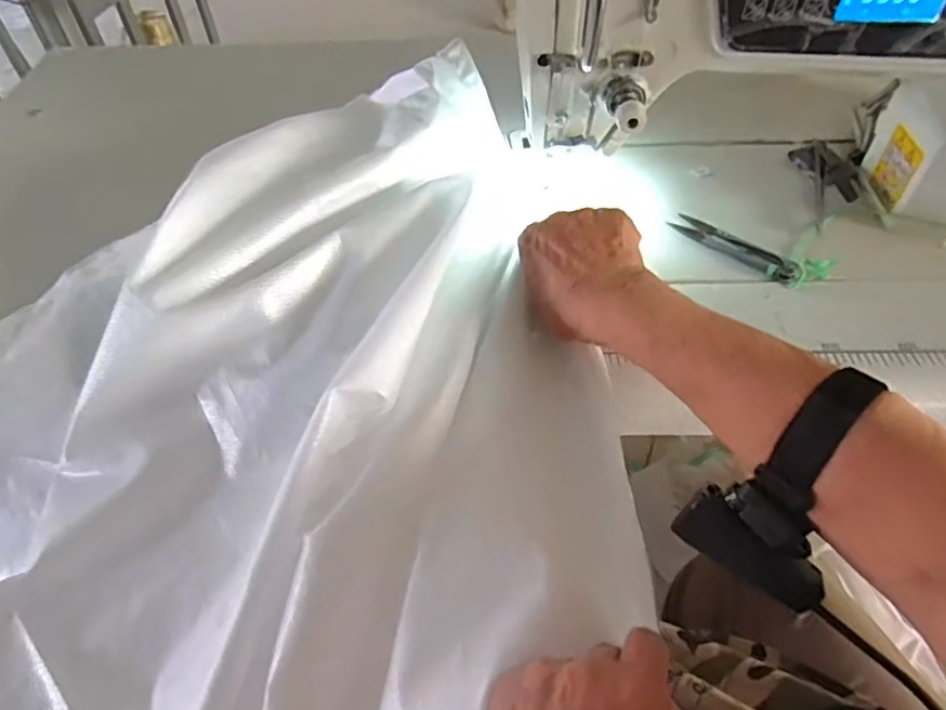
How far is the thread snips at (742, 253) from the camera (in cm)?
46.1
